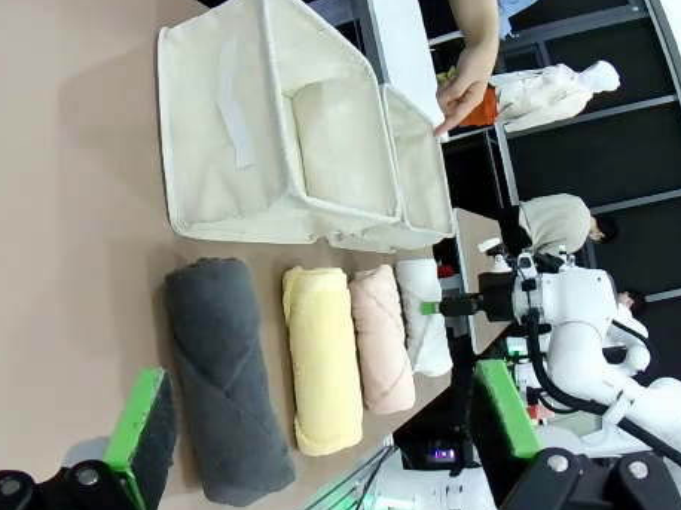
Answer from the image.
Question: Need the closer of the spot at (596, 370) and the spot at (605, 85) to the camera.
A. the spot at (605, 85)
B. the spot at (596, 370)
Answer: B.

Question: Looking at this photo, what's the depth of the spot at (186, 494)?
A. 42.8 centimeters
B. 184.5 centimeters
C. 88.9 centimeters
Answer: A.

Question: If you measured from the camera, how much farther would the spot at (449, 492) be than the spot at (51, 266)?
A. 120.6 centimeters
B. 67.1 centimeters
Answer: B.

